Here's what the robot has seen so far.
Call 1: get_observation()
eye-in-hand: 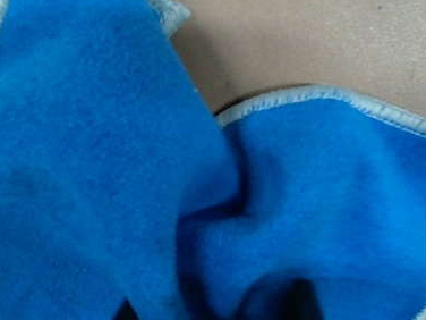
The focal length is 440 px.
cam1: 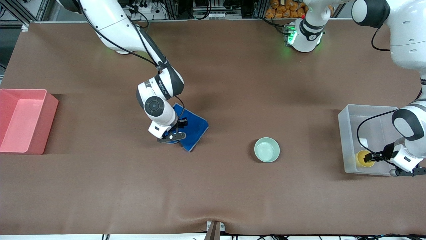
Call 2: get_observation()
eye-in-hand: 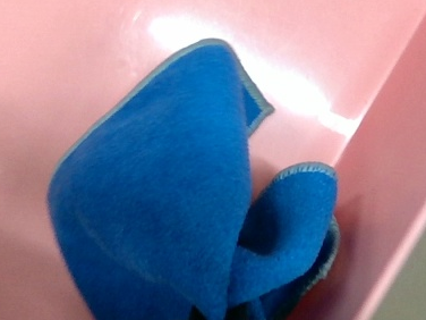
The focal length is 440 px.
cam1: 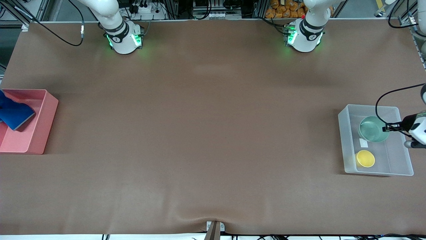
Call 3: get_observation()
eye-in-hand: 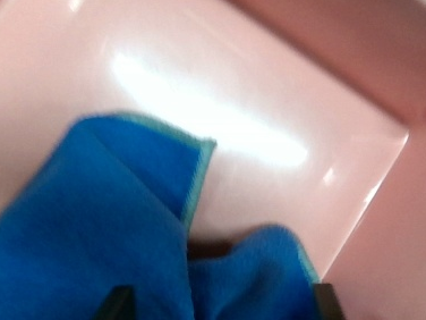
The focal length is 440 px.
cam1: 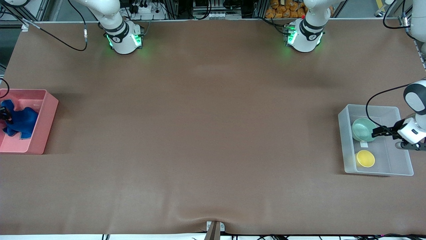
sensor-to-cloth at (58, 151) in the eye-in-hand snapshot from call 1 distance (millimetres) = 124
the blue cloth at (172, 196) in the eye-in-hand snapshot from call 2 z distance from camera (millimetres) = 149
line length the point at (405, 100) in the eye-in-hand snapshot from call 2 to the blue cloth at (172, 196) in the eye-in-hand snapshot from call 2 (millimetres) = 130
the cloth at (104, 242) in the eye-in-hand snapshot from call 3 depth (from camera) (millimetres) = 178
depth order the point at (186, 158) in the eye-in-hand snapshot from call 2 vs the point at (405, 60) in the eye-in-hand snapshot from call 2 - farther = point at (405, 60) in the eye-in-hand snapshot from call 2
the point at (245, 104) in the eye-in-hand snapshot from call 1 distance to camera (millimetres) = 149
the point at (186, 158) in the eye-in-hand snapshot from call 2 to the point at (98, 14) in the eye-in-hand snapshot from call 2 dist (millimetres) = 130
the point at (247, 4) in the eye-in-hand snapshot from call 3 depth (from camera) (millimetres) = 232
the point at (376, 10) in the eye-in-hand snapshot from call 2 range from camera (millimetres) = 245
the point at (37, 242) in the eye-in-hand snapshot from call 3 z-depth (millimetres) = 185
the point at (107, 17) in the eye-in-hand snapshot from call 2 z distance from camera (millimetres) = 245
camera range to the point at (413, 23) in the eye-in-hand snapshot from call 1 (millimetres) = 141
